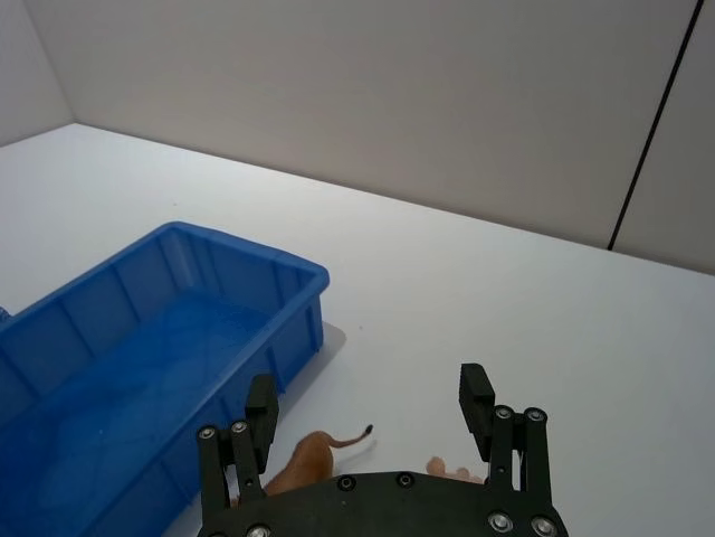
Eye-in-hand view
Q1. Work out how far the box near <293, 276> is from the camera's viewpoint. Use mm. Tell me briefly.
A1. The box near <293, 276> has a depth from the camera of 349 millimetres.

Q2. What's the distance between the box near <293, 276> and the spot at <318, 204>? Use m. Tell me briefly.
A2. The 3D distance between the box near <293, 276> and the spot at <318, 204> comes to 0.226 metres.

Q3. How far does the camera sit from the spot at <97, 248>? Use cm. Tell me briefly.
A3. The spot at <97, 248> appears at a camera distance of 50.7 centimetres.

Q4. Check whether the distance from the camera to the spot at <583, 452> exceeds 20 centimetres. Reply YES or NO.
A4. YES

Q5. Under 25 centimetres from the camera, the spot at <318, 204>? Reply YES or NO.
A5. NO

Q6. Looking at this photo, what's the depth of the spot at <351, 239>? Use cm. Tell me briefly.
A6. From where the picture was taken, the spot at <351, 239> is about 49.6 centimetres away.

